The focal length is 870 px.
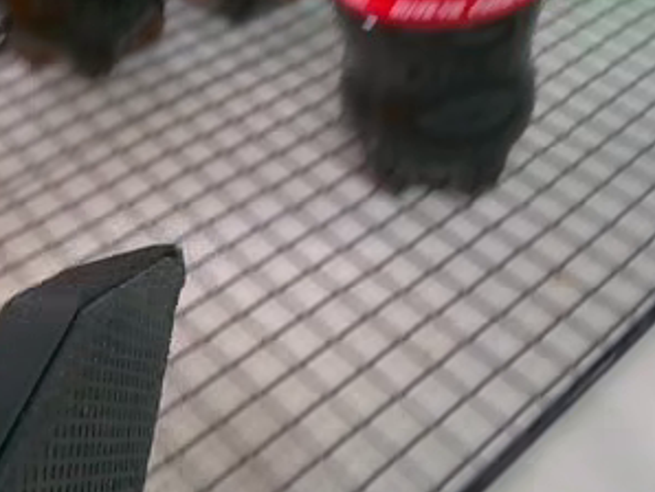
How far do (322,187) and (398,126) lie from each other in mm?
36

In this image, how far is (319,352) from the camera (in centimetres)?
23.3

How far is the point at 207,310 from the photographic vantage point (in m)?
0.246

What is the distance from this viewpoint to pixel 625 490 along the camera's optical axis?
19.6 centimetres

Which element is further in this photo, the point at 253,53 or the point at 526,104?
the point at 253,53

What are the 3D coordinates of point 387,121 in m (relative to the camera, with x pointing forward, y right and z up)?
(0.257, 0.018, 0.037)

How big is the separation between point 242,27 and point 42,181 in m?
0.105

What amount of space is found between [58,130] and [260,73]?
0.074 m

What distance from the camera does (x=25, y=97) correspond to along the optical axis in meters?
0.322

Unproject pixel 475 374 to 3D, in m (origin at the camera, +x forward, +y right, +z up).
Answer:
(0.223, 0.038, -0.033)

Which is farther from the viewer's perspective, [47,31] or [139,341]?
[47,31]

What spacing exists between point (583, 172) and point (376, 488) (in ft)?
0.416

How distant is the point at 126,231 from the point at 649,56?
0.652 ft

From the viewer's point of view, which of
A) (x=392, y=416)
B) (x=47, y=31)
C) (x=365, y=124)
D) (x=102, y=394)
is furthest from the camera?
(x=47, y=31)

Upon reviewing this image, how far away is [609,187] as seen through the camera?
0.877 ft

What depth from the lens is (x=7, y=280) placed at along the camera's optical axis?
0.852 feet

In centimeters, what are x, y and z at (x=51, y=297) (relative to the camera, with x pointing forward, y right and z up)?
(8.2, -2.5, -0.5)

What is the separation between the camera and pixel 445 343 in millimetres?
231

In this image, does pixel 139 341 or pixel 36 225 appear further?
pixel 36 225

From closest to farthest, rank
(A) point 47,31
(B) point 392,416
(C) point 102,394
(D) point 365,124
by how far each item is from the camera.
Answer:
(C) point 102,394 → (B) point 392,416 → (D) point 365,124 → (A) point 47,31

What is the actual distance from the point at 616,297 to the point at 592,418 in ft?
0.133

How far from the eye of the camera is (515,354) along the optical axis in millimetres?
225

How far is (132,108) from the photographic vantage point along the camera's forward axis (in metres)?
0.313
